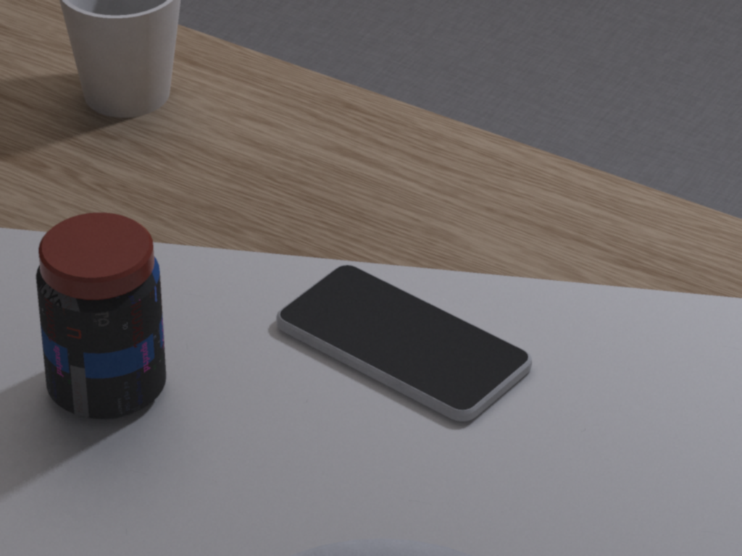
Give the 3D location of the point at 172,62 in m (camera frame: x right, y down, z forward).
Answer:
(-0.126, -0.137, 1.754)

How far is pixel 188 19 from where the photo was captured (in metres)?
3.317

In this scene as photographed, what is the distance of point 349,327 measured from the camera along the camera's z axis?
5.159ft

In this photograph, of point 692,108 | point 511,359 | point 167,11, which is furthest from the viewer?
point 692,108

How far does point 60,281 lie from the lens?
1.465m

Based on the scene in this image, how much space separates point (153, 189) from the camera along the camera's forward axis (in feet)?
5.551

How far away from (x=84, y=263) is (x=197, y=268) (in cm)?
16.7

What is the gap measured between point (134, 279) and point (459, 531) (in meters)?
0.218

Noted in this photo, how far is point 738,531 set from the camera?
145.2 cm

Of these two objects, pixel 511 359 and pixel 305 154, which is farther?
pixel 305 154

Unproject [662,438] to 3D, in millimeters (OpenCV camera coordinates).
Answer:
(159, 88, 1510)

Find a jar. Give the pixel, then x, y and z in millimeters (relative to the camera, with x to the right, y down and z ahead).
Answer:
(101, 316), at (-144, 20, 1470)

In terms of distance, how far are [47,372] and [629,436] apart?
321mm

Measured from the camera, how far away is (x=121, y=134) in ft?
5.702

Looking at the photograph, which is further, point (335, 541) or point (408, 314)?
point (408, 314)

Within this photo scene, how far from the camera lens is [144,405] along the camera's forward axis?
4.988ft

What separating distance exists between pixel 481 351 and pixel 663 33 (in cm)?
179.1

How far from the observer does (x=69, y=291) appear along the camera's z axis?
4.810ft
